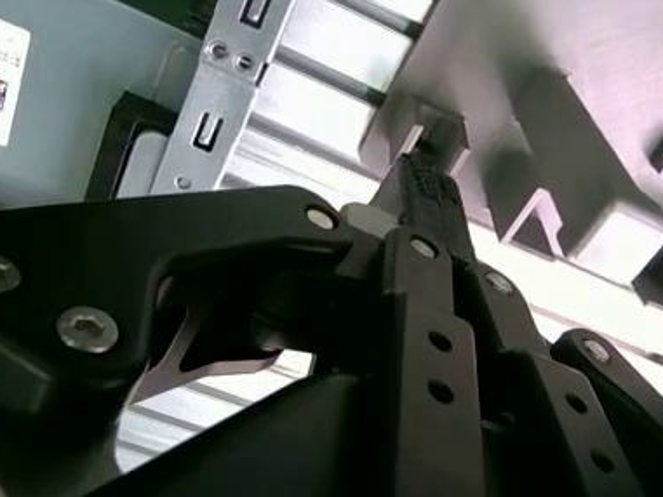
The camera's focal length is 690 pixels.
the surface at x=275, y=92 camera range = 35.9 centimeters
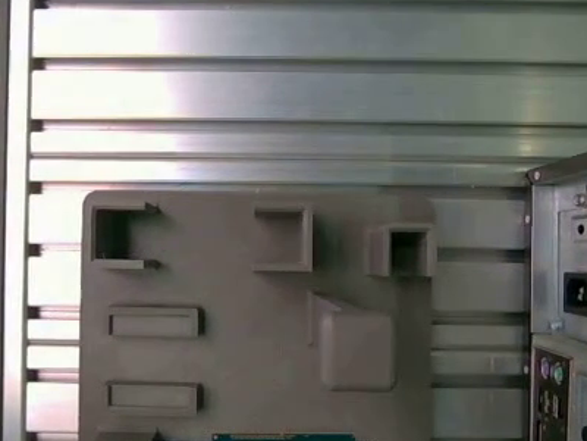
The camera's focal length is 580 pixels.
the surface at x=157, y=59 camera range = 37.1 centimeters
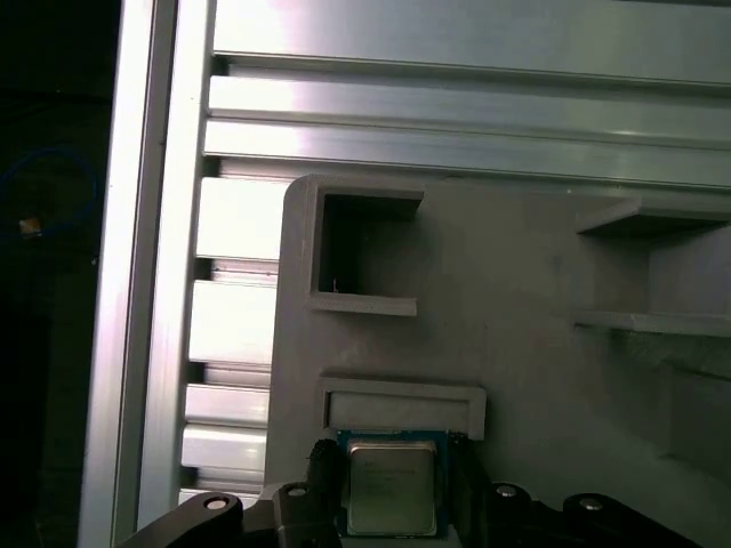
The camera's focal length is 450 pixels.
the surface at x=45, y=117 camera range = 103.8 centimeters
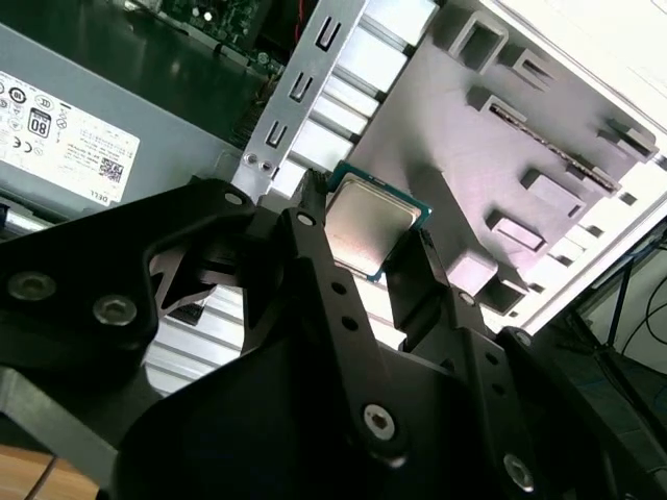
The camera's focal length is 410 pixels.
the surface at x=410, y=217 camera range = 14.3 centimeters
